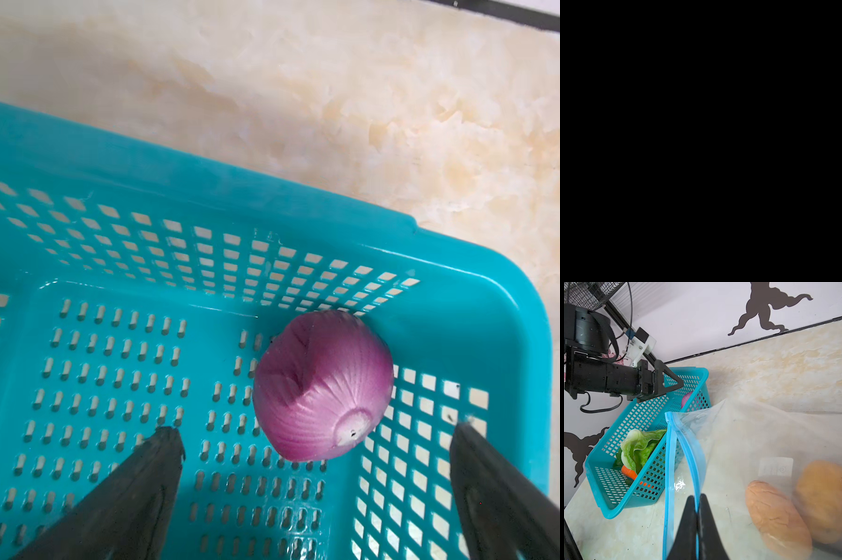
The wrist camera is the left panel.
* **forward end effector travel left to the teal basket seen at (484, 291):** 43 mm
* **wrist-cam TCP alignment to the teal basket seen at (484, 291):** Right 69 mm; up 25 mm
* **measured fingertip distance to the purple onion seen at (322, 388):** 42 mm
